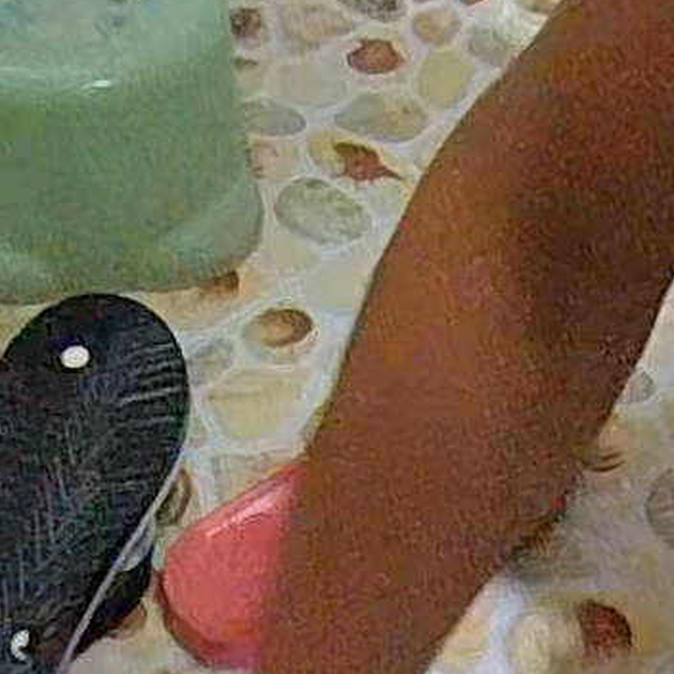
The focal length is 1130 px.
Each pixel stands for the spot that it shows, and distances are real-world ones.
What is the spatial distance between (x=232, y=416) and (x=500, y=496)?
0.944 ft

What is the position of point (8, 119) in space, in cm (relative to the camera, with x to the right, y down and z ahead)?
(-17.3, -11.4, 59.0)

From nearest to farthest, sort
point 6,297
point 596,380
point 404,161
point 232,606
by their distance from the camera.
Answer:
point 596,380 < point 232,606 < point 6,297 < point 404,161

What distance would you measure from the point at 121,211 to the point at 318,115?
0.642ft

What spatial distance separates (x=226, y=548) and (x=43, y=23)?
30.4 cm

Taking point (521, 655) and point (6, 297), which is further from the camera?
point (6, 297)

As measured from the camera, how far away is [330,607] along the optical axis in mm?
367

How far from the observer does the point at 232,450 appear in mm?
609

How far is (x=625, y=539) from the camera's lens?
0.584 metres

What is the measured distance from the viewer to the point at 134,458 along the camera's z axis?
55.1 cm

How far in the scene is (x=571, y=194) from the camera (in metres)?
0.314

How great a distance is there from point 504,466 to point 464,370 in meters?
0.034

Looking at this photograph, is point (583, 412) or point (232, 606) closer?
point (583, 412)

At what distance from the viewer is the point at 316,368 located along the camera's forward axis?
0.639 meters

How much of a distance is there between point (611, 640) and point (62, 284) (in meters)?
0.361

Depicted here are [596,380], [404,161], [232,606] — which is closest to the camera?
[596,380]

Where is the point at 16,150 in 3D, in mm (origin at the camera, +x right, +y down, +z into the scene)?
(-172, -100, 603)

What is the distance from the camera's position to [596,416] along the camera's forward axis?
34.6 centimetres

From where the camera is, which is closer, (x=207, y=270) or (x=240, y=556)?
(x=240, y=556)

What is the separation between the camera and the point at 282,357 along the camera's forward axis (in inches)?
25.56

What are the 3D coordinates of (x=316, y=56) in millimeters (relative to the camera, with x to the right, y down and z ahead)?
(-15, -203, 832)

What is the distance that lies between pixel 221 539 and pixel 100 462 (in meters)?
0.071

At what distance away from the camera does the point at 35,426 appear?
55.7 centimetres
